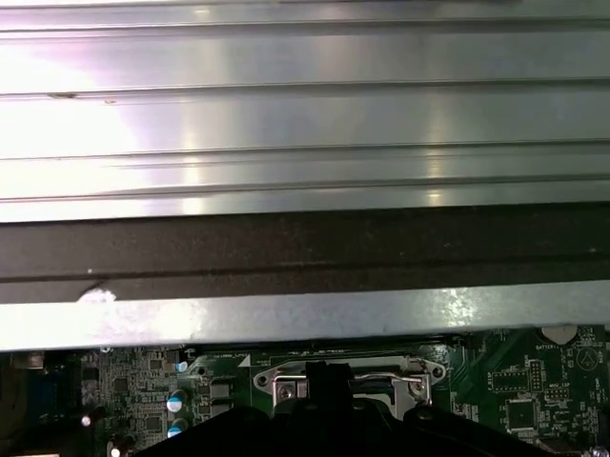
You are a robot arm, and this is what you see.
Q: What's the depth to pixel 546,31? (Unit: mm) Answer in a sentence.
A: Pixel 546,31 has a depth from the camera of 236 millimetres.
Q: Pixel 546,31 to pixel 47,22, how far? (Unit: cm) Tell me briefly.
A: Straight-line distance, pixel 546,31 to pixel 47,22: 31.2 centimetres.
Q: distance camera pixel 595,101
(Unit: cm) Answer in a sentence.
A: Pixel 595,101 lies at roughly 23.6 centimetres from the camera.
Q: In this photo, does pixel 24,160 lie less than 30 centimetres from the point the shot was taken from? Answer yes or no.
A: Yes.
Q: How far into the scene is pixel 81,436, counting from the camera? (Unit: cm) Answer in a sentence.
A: The estimated depth of pixel 81,436 from the camera is 18.7 centimetres.
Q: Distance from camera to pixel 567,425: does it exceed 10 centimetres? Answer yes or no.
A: Yes.
